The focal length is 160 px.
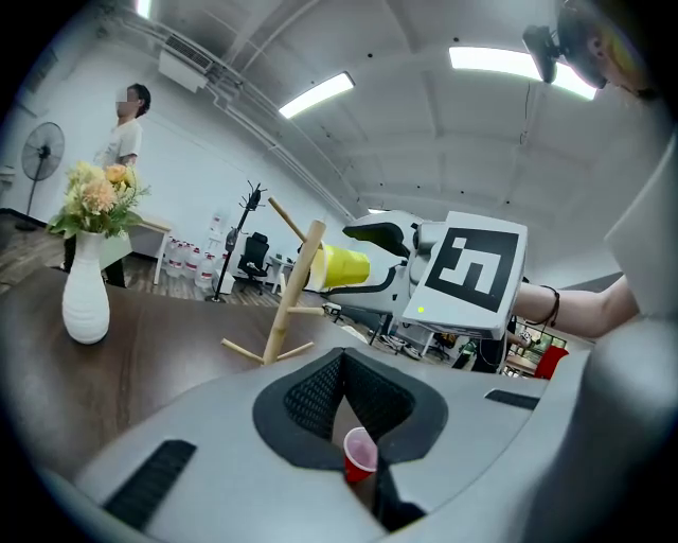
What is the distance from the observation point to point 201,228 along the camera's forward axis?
2.22 metres

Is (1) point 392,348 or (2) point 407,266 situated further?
(1) point 392,348

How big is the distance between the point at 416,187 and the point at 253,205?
3.69m

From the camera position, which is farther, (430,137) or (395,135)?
(395,135)

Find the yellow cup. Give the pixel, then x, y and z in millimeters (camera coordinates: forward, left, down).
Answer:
(340, 266), at (204, 0, -4)

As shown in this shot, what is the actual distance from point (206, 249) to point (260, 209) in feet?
4.36

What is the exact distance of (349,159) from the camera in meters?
3.52

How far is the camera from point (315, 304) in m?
3.79

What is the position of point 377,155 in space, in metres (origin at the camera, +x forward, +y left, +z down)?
(3.053, -0.825, -2.537)

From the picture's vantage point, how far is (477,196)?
2.78 meters

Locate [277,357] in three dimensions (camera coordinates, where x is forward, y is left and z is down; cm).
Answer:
(20.7, 9.2, 12.8)

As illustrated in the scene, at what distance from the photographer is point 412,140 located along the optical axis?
230.9 centimetres

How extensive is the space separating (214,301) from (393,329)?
12.080 feet

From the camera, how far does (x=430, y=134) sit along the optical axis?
79.71 inches

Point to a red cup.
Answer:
(358,453)

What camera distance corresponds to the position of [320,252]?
0.21 metres

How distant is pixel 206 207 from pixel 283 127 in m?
2.18

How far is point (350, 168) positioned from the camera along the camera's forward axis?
3831 millimetres

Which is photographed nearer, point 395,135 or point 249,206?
point 249,206
